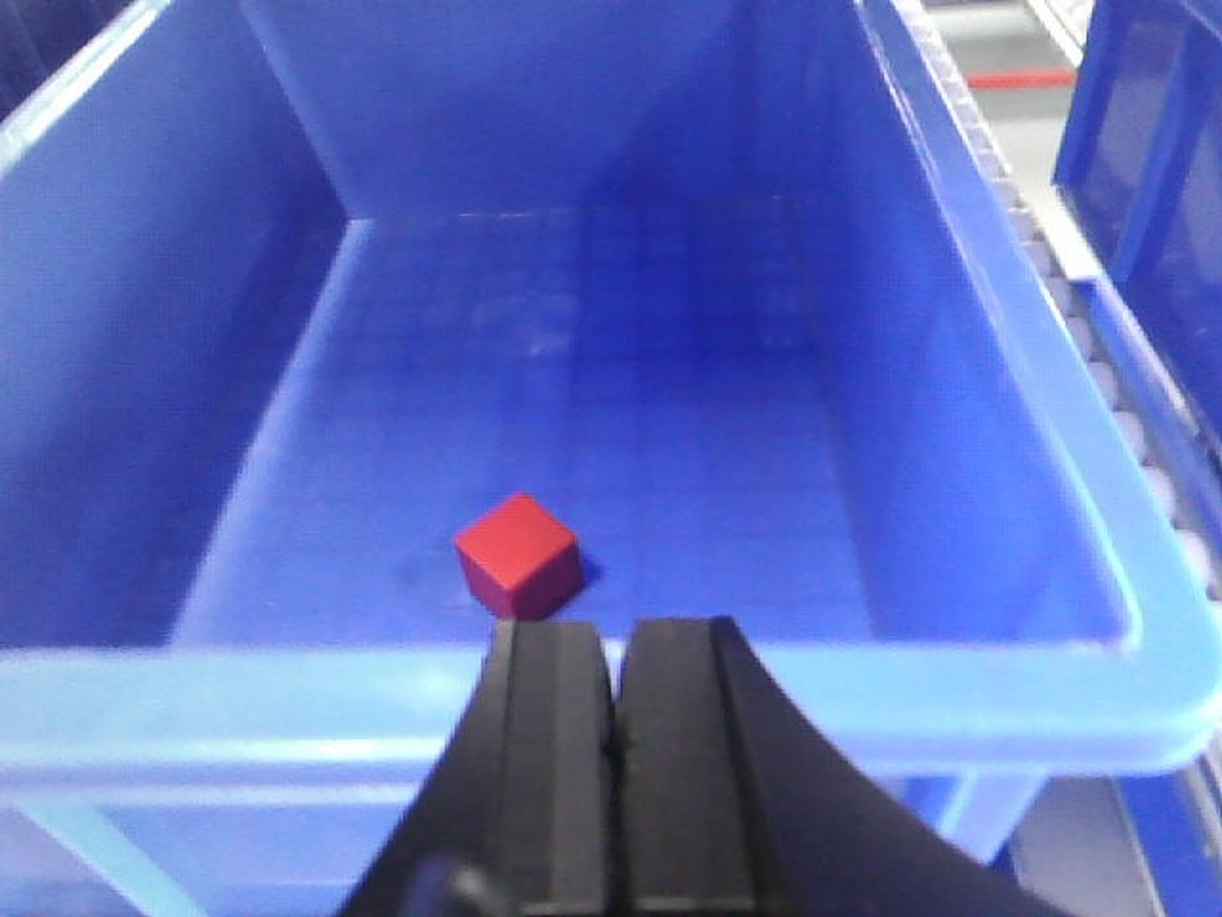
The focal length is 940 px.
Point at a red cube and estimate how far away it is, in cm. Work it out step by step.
Location: (520, 558)
Endpoints: (474, 595), (568, 529)
Span in the image = sqrt((568 - 474)**2 + (595 - 529)**2) = 115 px
True span ~ 4.8 cm
Depth = focal length * true span / span in the image = 940 * 4.8 / 115 = 39.2 cm
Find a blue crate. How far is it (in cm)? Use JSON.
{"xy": [358, 272], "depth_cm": 58.5}
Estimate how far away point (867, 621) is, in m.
0.38
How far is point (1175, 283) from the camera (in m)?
0.47
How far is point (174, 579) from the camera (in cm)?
41.5
